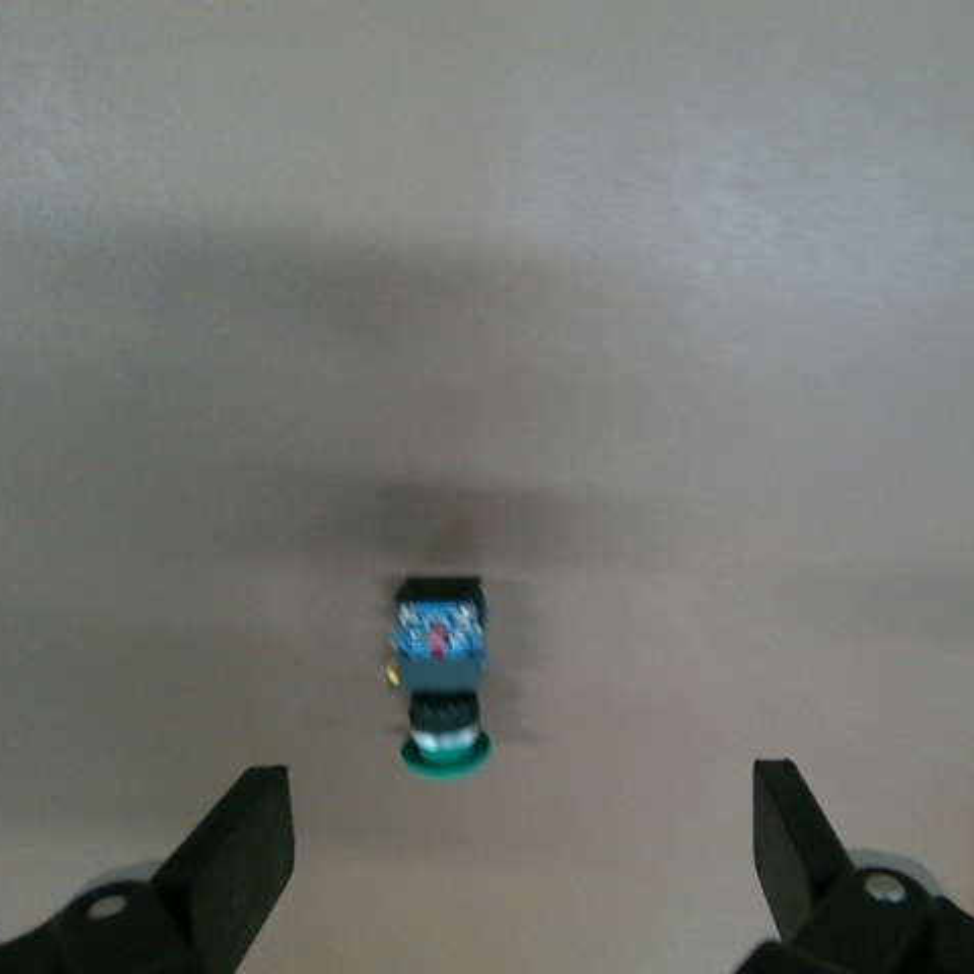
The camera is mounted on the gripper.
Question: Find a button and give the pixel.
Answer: (x=443, y=692)

